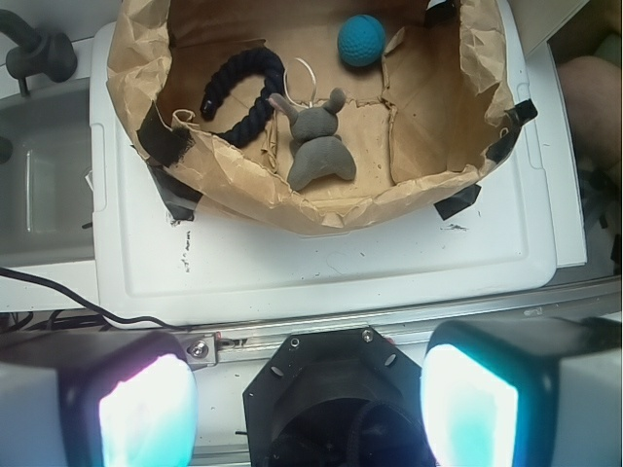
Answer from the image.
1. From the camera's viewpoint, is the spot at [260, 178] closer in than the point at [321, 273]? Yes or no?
Yes.
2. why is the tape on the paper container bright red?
It isn't red, the tape on the paper container is black.
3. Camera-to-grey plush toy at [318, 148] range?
About 0.250 m.
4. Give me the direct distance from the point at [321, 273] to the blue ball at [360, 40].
About 0.195 m.
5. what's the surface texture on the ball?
bumpy, dimpled all over
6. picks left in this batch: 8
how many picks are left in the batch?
8 picks
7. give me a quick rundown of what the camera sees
A brown paper container patched with black tape sits on a white plastic surface, holding a few soft toys and a ball. A gray faucet and sink are on the left. Two gripper fingers with glowing, washed-out tips show at the bottom edge.
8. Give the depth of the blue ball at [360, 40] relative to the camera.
About 0.252 m.
